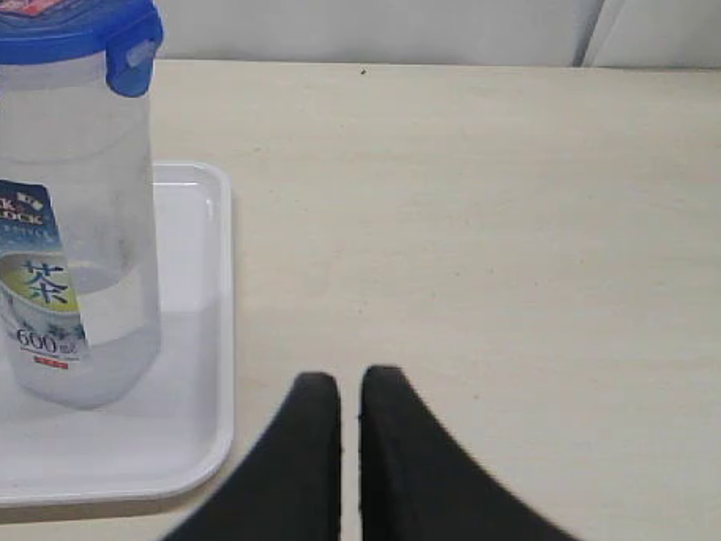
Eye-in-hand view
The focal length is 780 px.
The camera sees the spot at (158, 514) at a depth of 0.311 m.
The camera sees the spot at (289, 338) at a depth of 0.395 m.
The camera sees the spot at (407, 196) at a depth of 0.517 m.
